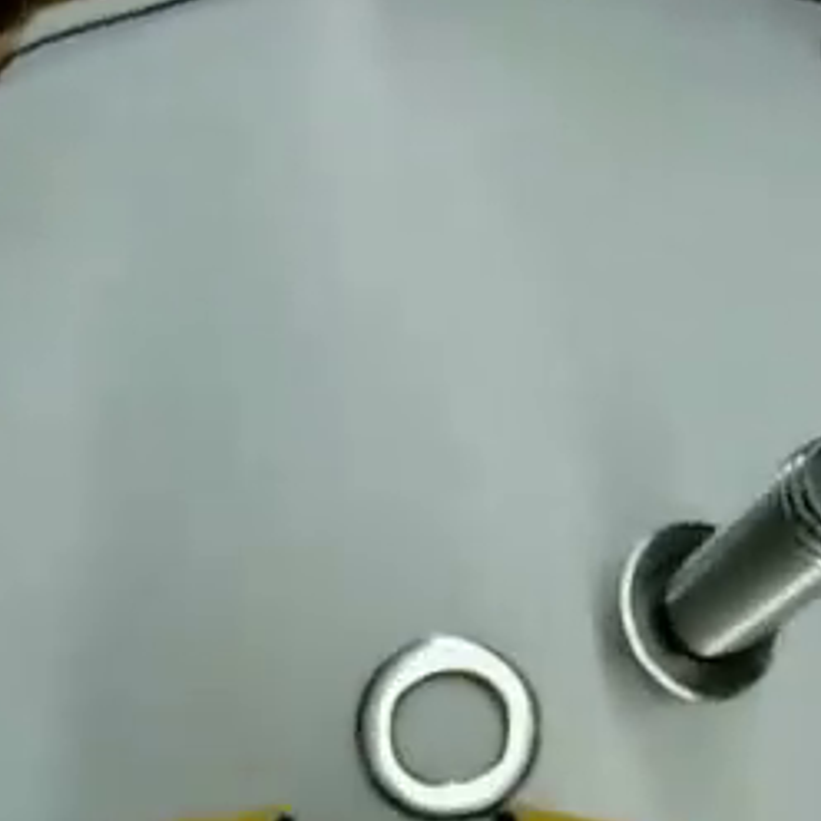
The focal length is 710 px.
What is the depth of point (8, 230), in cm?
20.1
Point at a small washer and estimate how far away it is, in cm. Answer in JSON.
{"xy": [445, 657], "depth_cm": 13.7}
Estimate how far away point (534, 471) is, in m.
0.156
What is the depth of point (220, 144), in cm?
21.3
